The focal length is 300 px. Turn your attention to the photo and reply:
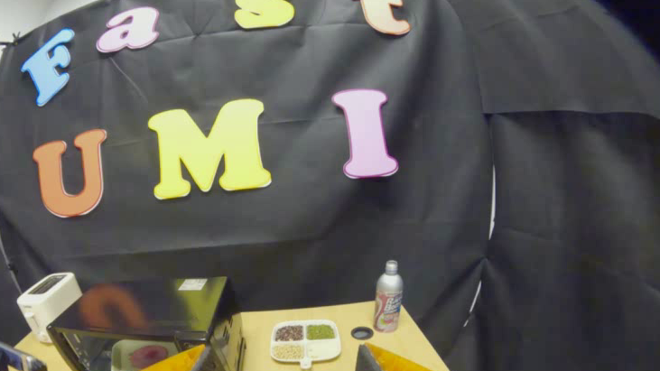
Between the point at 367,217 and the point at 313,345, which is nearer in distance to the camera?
the point at 313,345

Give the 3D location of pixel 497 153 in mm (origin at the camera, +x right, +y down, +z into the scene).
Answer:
(539, -142, 809)

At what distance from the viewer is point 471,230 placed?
0.849 meters

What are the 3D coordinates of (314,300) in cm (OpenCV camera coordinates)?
(-3.8, 38.5, 79.7)

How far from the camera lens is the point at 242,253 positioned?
759 mm

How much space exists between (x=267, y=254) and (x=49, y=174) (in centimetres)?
80.9

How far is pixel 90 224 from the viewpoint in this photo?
2.146ft

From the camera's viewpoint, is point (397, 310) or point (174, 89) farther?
point (174, 89)

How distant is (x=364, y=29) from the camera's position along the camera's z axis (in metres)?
0.783

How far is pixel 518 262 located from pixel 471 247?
7.15 inches

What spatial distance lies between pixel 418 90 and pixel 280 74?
0.406 m

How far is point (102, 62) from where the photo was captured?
630mm

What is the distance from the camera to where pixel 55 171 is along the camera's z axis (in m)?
0.611

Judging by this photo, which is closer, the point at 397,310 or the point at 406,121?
the point at 397,310

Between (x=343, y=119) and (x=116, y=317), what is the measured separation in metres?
0.756

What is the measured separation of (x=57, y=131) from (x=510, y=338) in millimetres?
1657

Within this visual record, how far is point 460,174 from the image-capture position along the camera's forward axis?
0.837m

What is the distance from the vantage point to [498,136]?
0.792 m

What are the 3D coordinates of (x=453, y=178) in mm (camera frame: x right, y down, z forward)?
(384, -41, 836)

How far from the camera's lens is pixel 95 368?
0.301 m

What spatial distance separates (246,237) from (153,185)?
31.9 centimetres
